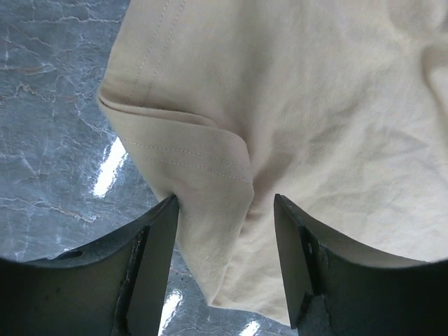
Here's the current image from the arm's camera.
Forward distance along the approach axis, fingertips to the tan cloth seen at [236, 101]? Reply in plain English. About 46 mm, forward only.
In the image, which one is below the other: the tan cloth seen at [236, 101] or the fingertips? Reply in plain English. The fingertips appear below the tan cloth seen at [236, 101] in the image.
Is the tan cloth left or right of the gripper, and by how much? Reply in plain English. About 7 mm right.
